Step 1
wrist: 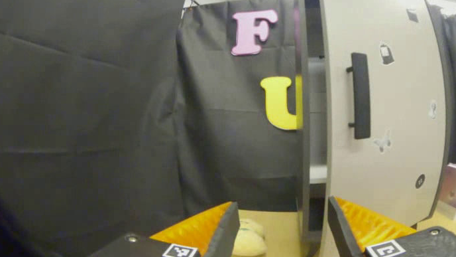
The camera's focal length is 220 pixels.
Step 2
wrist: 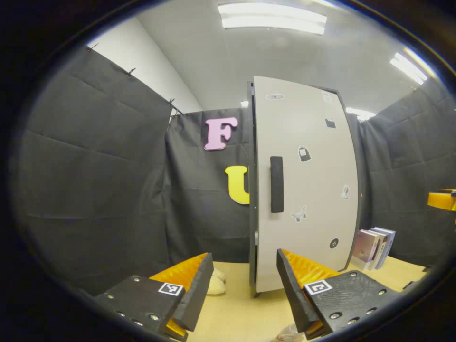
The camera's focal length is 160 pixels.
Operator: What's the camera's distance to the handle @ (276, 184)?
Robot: Its depth is about 42.2 cm.
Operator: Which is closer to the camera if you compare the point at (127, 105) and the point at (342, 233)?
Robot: The nearer one is the point at (342, 233).
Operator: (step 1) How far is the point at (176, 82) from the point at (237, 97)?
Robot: About 39.5 cm, straight-line.
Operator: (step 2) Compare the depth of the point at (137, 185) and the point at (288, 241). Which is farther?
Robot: Looks like the point at (137, 185).
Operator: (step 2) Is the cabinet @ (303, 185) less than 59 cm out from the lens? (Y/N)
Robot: Y.
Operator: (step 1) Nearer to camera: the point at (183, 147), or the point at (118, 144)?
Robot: Closer: the point at (118, 144)
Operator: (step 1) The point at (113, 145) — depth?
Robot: It's 82.7 cm away.
